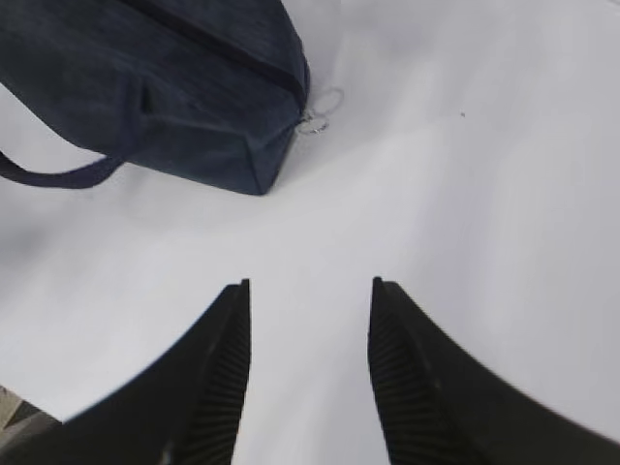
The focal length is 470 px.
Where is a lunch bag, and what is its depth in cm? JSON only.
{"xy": [173, 77], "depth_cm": 26.7}
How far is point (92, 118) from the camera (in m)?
0.31
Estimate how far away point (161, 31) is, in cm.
27.2
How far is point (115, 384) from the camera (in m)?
0.41
